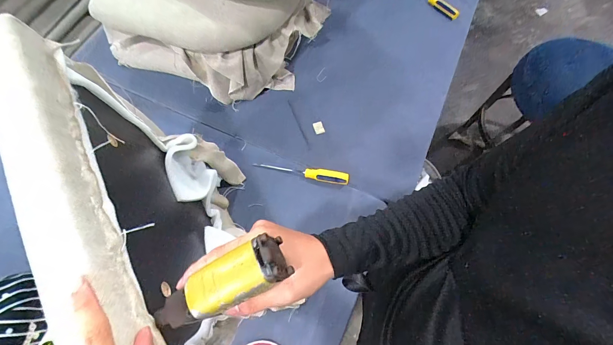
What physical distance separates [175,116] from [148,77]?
0.507ft

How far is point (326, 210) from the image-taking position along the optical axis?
0.737 m

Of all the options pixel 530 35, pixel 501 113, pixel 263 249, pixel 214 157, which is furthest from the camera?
pixel 530 35

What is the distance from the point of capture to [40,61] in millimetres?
338

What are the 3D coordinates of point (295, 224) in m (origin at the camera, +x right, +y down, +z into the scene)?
(-0.026, 0.127, 0.734)

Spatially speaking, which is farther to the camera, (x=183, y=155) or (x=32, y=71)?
(x=183, y=155)

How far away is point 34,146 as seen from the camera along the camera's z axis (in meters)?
0.287

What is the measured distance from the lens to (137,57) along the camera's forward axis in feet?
2.817

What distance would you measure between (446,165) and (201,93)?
4.311ft

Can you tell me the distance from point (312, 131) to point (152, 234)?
18.12 inches

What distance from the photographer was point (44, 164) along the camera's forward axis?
28.2cm

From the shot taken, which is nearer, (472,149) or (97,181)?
(97,181)

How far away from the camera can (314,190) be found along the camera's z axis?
76.3 centimetres

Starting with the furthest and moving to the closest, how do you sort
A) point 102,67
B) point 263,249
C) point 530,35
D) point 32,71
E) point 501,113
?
point 530,35, point 501,113, point 102,67, point 32,71, point 263,249

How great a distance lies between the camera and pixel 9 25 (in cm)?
31.9

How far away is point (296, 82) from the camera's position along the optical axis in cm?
89.5

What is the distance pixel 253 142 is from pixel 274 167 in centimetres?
9.2

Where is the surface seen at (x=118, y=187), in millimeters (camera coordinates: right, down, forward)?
(-322, 25, 510)

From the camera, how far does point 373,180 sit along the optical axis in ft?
2.511

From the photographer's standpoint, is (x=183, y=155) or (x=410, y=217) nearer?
(x=410, y=217)

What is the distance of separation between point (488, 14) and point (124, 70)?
6.017 ft

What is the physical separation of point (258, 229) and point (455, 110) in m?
1.750

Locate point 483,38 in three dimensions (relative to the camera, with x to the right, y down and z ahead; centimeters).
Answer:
(99.7, -75.3, 167.7)
